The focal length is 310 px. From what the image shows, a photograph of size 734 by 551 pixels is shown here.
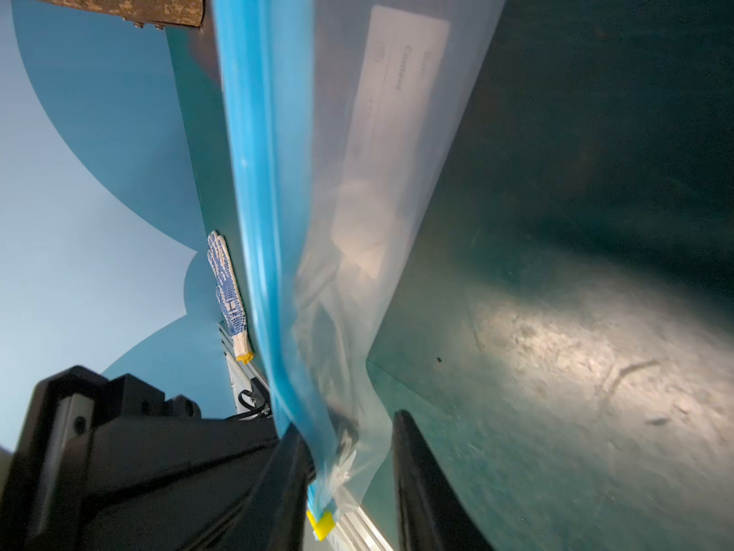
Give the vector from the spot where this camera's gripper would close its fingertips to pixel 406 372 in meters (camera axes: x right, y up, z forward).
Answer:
(0.033, -0.013, 0.114)

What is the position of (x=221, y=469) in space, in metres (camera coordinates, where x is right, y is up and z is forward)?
(-0.049, -0.060, 0.102)

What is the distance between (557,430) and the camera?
0.144m

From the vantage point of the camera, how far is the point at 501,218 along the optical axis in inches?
5.40

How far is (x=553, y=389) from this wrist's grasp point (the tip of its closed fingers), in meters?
0.096

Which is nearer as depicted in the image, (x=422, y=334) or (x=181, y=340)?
(x=422, y=334)

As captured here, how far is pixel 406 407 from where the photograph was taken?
0.222m

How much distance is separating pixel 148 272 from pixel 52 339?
192 mm

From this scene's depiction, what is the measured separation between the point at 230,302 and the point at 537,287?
524mm

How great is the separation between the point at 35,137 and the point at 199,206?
266 mm

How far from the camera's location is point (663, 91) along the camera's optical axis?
0.093 meters

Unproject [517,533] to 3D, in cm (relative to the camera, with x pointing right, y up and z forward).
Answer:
(7.8, -12.5, 17.5)

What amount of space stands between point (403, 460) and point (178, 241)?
696 mm

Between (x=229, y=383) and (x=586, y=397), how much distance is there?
2.663 feet

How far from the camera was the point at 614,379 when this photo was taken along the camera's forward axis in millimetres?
122

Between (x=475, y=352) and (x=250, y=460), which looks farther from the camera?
(x=475, y=352)

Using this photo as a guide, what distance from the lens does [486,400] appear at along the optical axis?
16.8cm

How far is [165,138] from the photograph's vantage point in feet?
1.842

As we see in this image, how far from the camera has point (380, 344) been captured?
227mm

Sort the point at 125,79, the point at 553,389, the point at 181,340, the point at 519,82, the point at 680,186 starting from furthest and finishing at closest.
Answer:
the point at 181,340, the point at 125,79, the point at 553,389, the point at 519,82, the point at 680,186

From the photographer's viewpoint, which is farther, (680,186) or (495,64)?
(495,64)

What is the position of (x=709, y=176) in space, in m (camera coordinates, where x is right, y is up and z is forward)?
(0.094, 0.026, 0.091)

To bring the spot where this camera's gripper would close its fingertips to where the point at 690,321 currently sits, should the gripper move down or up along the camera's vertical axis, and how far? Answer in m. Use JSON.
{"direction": "up", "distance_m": 0.033}

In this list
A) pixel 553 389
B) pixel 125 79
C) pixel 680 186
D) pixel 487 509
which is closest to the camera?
pixel 680 186

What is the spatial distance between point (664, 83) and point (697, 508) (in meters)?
0.127

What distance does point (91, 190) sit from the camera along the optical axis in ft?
1.704

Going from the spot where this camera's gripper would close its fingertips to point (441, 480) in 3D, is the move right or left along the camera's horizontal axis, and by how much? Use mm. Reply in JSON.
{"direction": "right", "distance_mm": 22}
